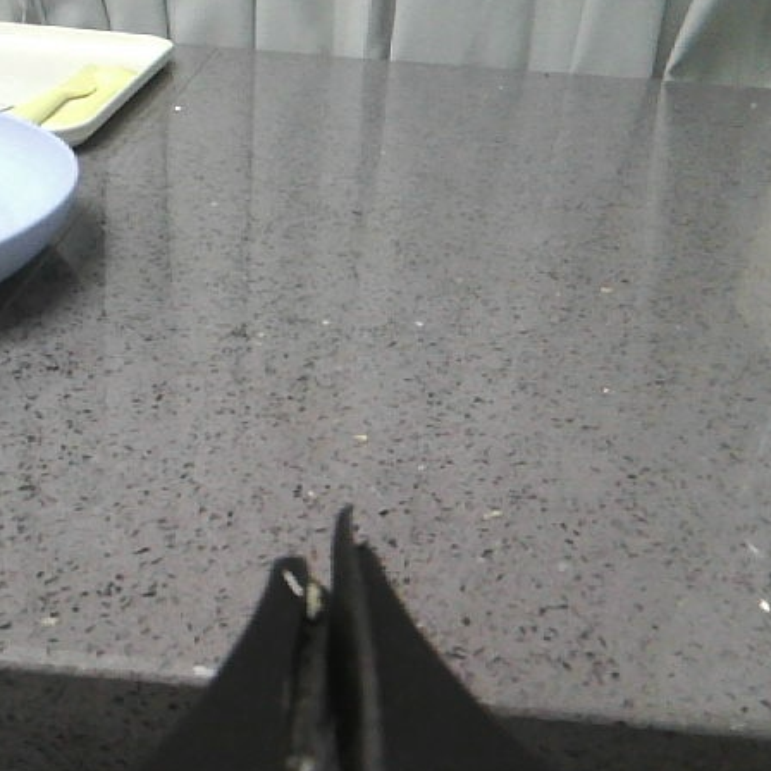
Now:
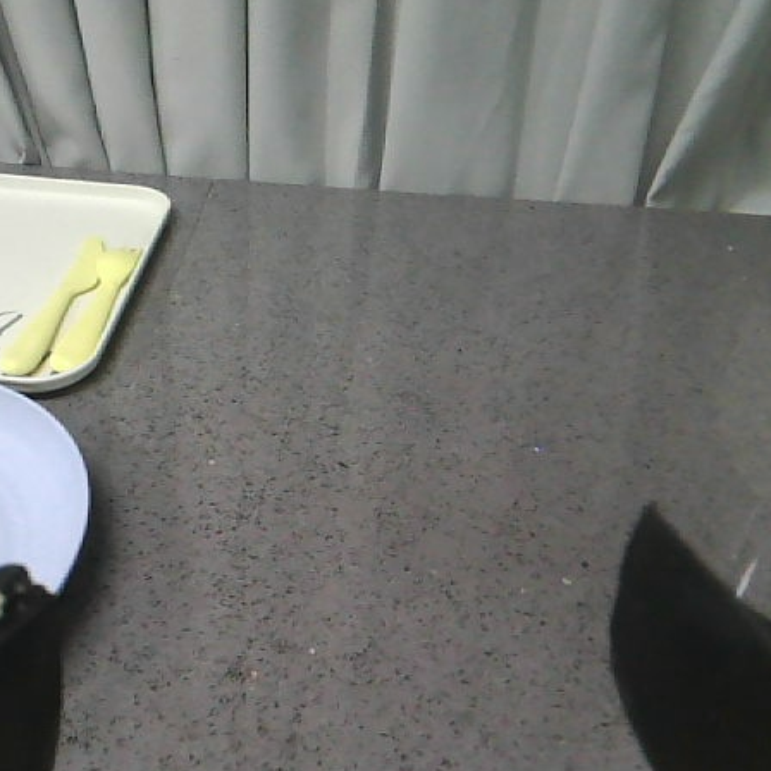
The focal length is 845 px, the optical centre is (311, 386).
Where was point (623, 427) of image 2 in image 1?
[657, 203]
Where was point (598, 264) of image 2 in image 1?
[618, 110]
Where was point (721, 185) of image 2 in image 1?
[740, 64]
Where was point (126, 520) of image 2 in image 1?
[120, 235]
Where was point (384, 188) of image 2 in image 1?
[394, 58]
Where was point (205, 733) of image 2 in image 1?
[205, 372]
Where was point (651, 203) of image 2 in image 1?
[670, 77]
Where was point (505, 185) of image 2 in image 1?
[518, 60]
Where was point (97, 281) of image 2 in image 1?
[93, 89]
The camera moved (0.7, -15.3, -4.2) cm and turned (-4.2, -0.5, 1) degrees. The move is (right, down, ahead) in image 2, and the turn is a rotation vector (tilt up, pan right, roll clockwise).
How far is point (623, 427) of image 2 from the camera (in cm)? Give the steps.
Match in image 1: (657, 203)
Lens distortion: small
With the camera's turn undone = (657, 203) rotated by (4.2, 0.5, -1) degrees = (669, 130)
Shift in y = 130 - 427 = -297 px
Pixels from centre = 130 - 386 = -256 px
Depth = (focal length * move down - pixels from centre * move ahead) / shift = (845 * (-15.3) - (-256) * (-4.2)) / (-297) = (-12928.5 - 1075.2) / (-297) = -14003.7 / (-297) = 47.2 cm
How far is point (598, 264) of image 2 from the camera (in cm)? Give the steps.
Match in image 1: (618, 110)
Lens distortion: small
With the camera's turn undone = (618, 110) rotated by (4.2, 0.5, -1) degrees = (629, 33)
Shift in y = 33 - 264 = -231 px
Pixels from centre = 33 - 386 = -353 px
Depth = (focal length * move down - pixels from centre * move ahead) / shift = (845 * (-15.3) - (-353) * (-4.2)) / (-231) = (-12928.5 - 1482.6) / (-231) = -14411.1 / (-231) = 62.4 cm
